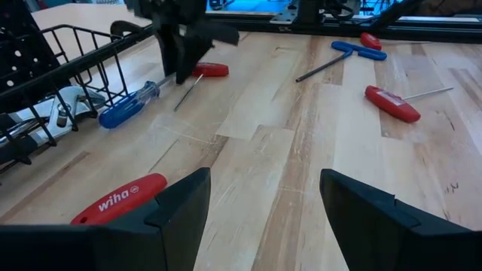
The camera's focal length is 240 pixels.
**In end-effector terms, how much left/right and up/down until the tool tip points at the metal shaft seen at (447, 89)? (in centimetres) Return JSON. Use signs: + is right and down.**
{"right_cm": 27.1, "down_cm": -0.5}

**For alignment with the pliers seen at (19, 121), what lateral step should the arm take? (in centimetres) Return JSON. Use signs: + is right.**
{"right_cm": -23.9}

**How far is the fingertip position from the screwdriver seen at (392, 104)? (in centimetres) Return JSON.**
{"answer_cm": 25.1}

